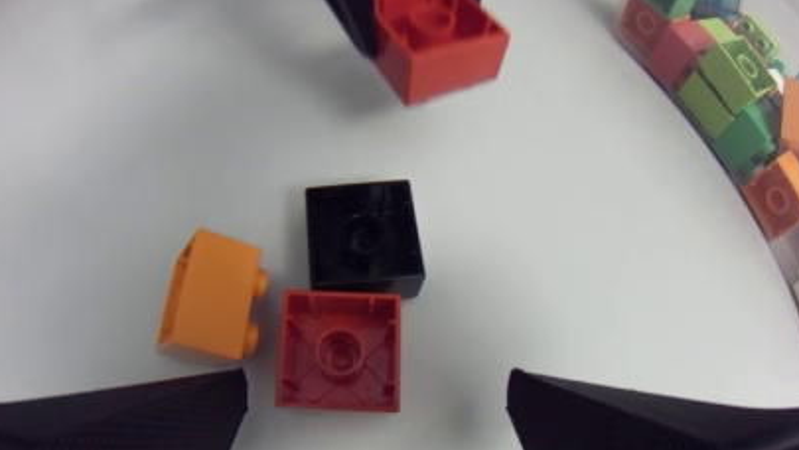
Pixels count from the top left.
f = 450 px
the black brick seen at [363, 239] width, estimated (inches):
1.3
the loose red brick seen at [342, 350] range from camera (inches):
4.7
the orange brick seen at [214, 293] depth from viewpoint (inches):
4.3
